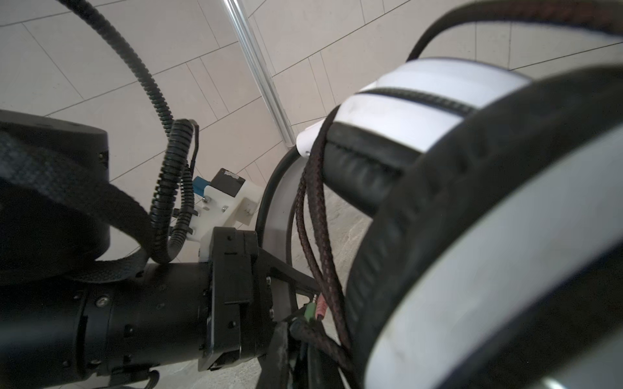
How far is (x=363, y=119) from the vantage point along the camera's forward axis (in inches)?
2.54

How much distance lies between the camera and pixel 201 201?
198 millimetres

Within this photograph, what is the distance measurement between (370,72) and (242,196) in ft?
1.30

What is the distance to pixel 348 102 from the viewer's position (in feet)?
0.24

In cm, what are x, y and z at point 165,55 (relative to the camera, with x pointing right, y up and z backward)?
(-29.6, 31.7, -48.1)

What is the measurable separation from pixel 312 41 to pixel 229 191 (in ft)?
1.46

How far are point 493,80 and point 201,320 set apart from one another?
15.7cm

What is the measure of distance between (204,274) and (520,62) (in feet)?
1.53

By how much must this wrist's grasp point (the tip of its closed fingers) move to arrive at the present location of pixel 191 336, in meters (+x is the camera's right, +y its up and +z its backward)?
(-0.062, -0.018, -0.032)

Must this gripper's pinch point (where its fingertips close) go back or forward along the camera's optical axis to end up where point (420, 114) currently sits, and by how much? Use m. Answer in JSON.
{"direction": "back", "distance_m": 0.039}

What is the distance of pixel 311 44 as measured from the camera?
0.48m

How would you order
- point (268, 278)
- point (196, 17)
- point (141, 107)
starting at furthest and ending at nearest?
point (196, 17) → point (141, 107) → point (268, 278)

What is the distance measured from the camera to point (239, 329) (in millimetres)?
116

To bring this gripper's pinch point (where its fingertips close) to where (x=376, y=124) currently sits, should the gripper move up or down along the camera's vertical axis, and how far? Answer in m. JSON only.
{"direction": "up", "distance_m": 0.073}

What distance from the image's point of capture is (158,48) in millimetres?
473

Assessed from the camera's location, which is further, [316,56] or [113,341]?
[316,56]

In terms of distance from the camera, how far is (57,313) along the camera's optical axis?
0.341ft

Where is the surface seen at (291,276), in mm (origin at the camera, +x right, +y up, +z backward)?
(-7, -51, -177)

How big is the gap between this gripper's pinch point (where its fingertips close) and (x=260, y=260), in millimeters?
71

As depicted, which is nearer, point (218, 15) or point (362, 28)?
point (362, 28)

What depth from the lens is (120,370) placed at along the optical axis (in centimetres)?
11.6

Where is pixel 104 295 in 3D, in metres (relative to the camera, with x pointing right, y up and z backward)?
(-0.103, -0.042, -0.115)

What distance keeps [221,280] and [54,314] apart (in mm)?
75

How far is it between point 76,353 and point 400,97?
0.17 meters

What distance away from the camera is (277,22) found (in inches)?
19.83

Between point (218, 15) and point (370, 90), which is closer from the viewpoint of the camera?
point (370, 90)

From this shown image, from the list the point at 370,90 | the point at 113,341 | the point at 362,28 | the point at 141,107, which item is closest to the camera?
the point at 370,90
